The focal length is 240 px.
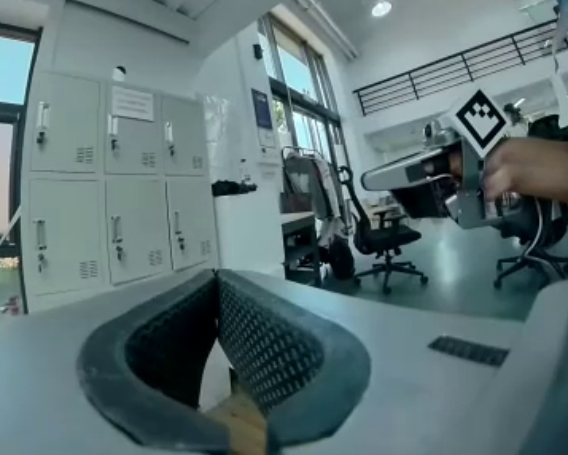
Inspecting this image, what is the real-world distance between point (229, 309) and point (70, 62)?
1812mm

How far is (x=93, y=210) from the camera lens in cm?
77.1

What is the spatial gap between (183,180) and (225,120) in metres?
0.652

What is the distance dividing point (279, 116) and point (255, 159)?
56.72 inches

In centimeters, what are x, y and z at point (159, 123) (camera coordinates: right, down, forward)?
(-61.6, -51.2, 101.5)

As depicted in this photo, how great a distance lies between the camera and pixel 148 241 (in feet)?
3.268

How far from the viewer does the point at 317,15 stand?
4.390 meters

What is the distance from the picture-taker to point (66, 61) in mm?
837

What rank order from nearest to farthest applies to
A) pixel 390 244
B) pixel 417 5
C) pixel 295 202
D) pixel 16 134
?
pixel 16 134 → pixel 390 244 → pixel 295 202 → pixel 417 5

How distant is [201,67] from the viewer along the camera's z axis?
1.822 m

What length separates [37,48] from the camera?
0.778 metres

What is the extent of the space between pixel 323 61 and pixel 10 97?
704.2 centimetres

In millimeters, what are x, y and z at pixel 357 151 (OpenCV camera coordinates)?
(1886, -1794, 5923)

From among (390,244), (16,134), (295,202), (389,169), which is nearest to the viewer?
(389,169)

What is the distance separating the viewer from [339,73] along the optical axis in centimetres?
588.0

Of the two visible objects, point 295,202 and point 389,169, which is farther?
point 295,202

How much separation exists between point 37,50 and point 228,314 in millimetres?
2162

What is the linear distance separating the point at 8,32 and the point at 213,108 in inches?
68.04

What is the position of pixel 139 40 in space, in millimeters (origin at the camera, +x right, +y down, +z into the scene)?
(-1083, -1442, 1255)

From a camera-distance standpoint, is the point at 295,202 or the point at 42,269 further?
the point at 295,202

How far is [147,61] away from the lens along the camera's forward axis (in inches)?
52.68

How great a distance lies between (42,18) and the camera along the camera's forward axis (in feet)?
2.171

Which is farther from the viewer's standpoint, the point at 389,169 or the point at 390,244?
the point at 390,244
